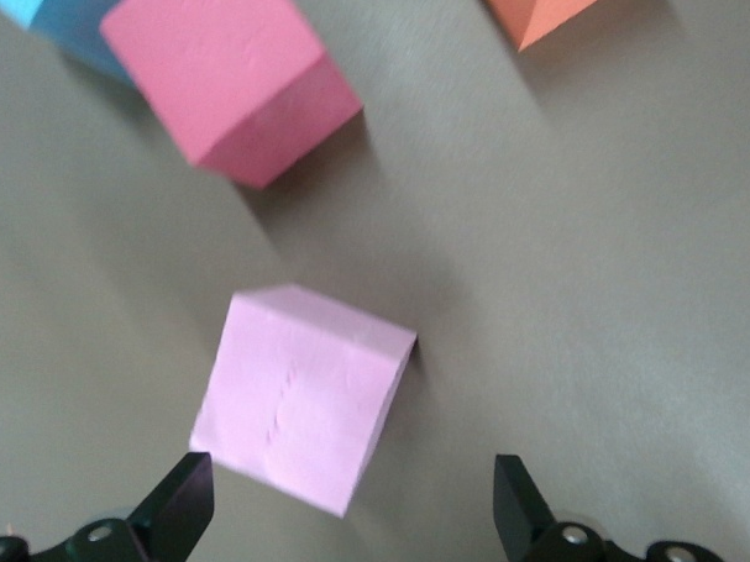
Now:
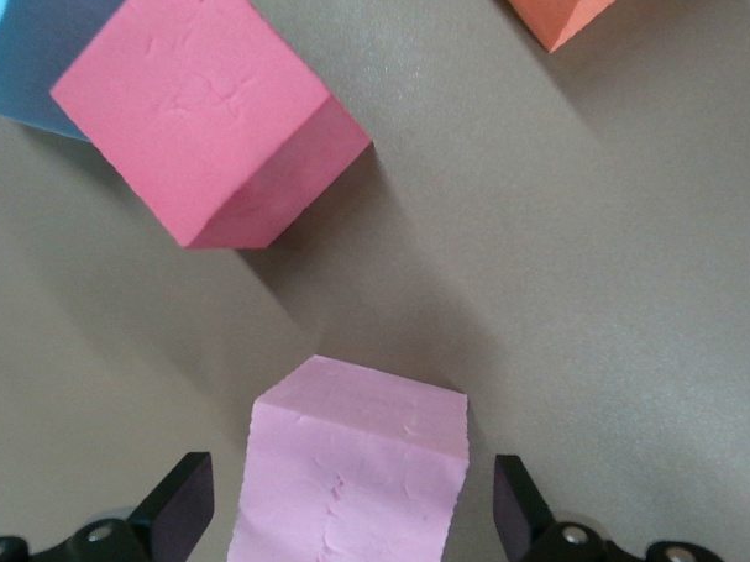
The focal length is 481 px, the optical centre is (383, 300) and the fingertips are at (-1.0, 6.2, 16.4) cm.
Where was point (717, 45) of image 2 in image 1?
[657, 59]
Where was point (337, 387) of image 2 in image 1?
[305, 305]
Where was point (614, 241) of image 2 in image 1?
[556, 216]
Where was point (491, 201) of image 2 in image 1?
[457, 170]
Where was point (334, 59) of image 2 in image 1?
[340, 33]
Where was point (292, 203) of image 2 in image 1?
[288, 146]
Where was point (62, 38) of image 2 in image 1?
out of view
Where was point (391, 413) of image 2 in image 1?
[345, 325]
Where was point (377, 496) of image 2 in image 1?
[323, 385]
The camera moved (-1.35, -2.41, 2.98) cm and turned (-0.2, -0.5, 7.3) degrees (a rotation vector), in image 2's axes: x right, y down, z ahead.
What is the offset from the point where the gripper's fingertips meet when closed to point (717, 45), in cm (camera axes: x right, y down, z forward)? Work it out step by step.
Match in image 1: (657, 59)
Lens distortion: small
With the camera's turn undone = (657, 59) rotated by (0.2, 0.5, -7.3) degrees = (630, 22)
Disparity in x = 630 - 717 = -87 px
Pixels from centre = 630 - 383 = 247 px
Depth = (focal length * move right - pixels from centre * move ahead) / disparity = (481 * (-1.35) - 247 * 2.98) / (-87) = (-649.35 - 736.06) / (-87) = -1385.41 / (-87) = 15.9 cm
Right of the camera ≈ 11.2 cm
Down from the camera ≈ -8.5 cm
From the fingertips = (right, down, depth) - fingertips = (11.2, -8.5, 15.9) - (-1.0, 6.2, 16.4) = (12.2, -14.7, -0.5) cm
If I closed now, would that point be between the fingertips? no
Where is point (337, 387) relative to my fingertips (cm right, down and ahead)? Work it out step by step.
Match in image 1: (305, 305)
Lens distortion: small
With the camera's turn undone = (305, 305) rotated by (0.2, 0.5, -7.3) degrees = (310, 313)
Disparity in y = 313 - 387 = -74 px
Pixels from centre = 313 - 300 = 13 px
Depth = (focal length * move down - pixels from centre * move ahead) / disparity = (481 * (-2.41) - 13 * 2.98) / (-74) = (-1159.21 - 38.74) / (-74) = -1197.95 / (-74) = 16.2 cm
Right of the camera = (x - centre x) * depth / focal length = (337 - 383) * 16.2 / 481 = -1.5 cm
Down from the camera = (y - centre y) * depth / focal length = (387 - 300) * 16.2 / 481 = 2.9 cm
From the fingertips = (right, down, depth) - fingertips = (-1.5, 2.9, 16.2) - (-1.0, 6.2, 16.4) = (-0.5, -3.3, -0.2) cm
If I closed now, would that point be between the fingertips? no
